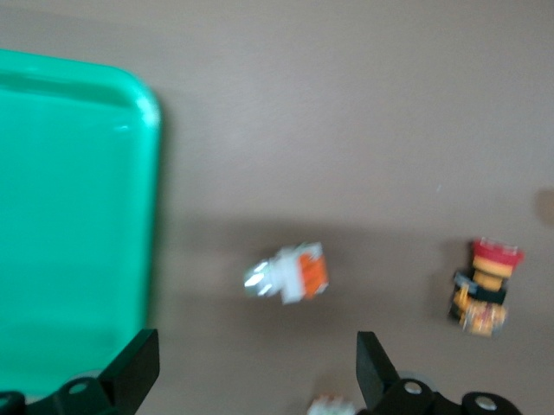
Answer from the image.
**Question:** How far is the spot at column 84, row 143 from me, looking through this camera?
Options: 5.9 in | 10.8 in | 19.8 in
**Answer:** 10.8 in

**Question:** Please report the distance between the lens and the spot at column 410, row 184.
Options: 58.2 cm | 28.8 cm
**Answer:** 28.8 cm

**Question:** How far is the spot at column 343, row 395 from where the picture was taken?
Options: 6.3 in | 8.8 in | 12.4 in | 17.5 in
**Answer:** 12.4 in

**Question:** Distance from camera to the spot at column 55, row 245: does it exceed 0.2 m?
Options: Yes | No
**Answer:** Yes

